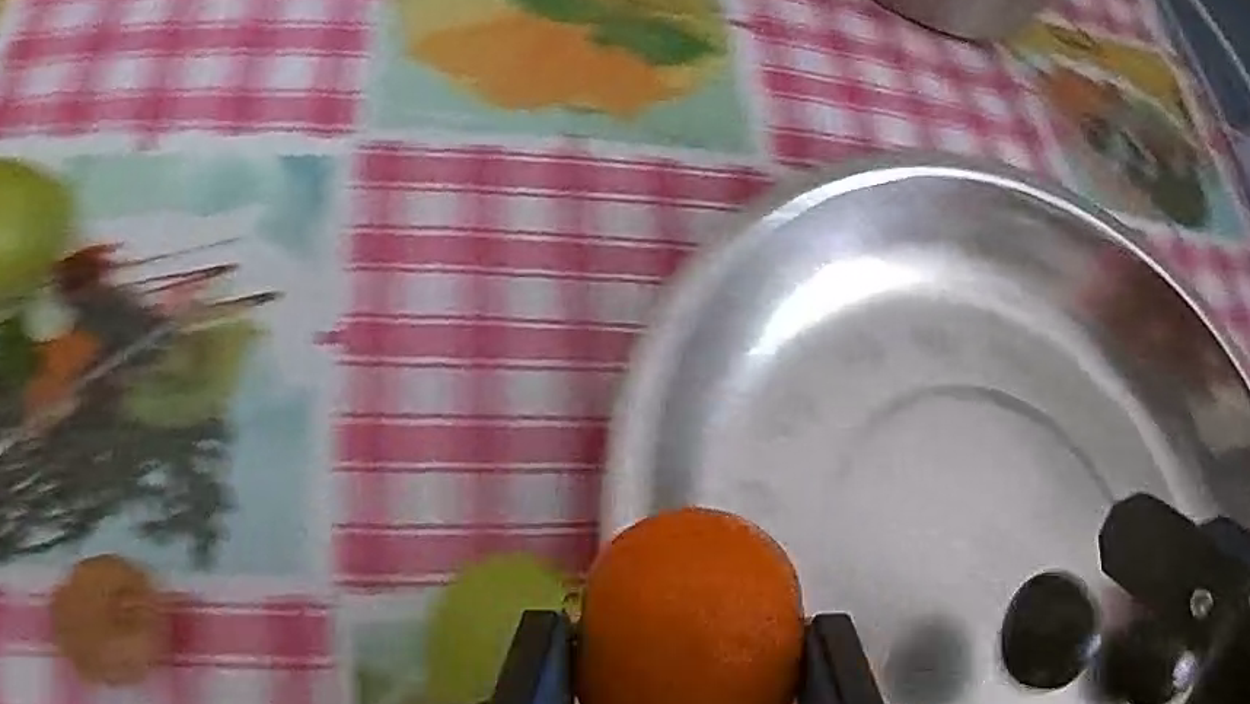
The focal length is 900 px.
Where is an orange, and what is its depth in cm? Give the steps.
Position in the image: (695, 608)
Opposite edges: (580, 628), (801, 648)
Apparent span = sqrt((801 - 580)**2 + (648 - 628)**2) = 222 px
True span ~ 2.9 cm
Distance from the camera = focal length * true span / apparent span = 900 * 2.9 / 222 = 11.8 cm
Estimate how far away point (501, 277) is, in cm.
22.5
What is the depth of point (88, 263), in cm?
19.3
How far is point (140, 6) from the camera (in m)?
0.222
